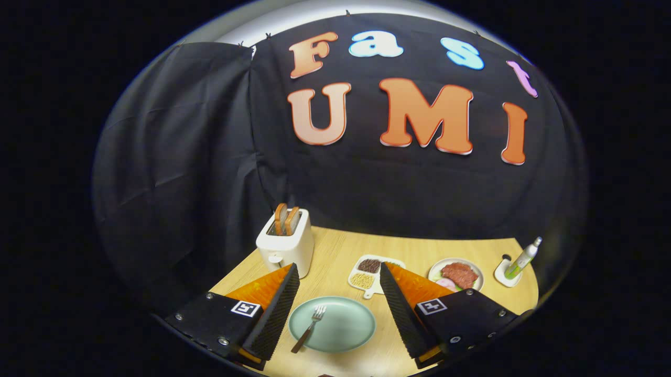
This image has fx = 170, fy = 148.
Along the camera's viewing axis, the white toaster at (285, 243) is 411 mm out.
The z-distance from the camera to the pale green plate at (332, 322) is 303 mm.
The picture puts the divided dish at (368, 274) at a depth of 466 mm.
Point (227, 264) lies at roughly 750 mm from the camera.
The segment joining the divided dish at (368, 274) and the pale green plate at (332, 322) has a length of 209 mm.
